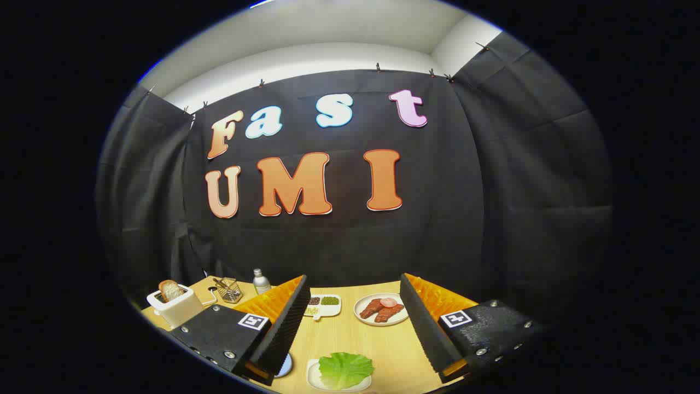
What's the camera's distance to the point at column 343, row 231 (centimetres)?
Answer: Roughly 80.1 cm from the viewpoint.
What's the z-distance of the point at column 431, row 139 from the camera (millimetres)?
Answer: 798 mm from the camera.
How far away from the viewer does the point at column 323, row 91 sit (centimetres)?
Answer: Looks like 79.8 cm.
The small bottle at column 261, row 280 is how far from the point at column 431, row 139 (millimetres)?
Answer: Roughly 1031 mm.
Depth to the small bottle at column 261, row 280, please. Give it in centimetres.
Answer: Roughly 50.7 cm.
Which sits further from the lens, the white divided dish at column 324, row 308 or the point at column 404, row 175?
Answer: The point at column 404, row 175, I'd say.
